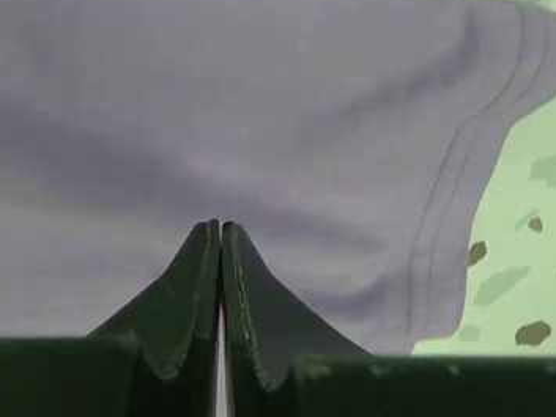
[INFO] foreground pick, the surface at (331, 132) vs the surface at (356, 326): the surface at (331, 132)
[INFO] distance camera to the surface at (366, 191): 20.1cm
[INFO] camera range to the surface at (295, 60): 16.8cm
